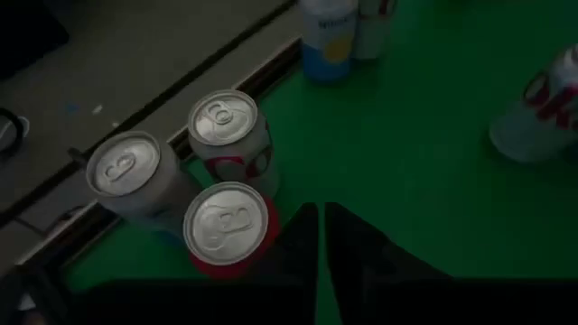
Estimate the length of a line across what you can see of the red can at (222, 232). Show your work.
Real size ≈ 5.9 cm
Opposite edges: (193, 263), (259, 194)
Apparent size = √((259 − 193)² + (263 − 194)²) = 95 px
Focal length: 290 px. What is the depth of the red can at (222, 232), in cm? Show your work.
Distance from the camera = focal length × real size / apparent size = 290 × 5.9 / 95 = 18.0 cm
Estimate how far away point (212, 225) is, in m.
0.185
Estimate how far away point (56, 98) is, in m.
1.677
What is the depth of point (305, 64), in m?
0.381
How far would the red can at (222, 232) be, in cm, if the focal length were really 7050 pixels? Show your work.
Distance from the camera = focal length × real size / apparent size = 7050 × 5.9 / 95 = 437.8 cm
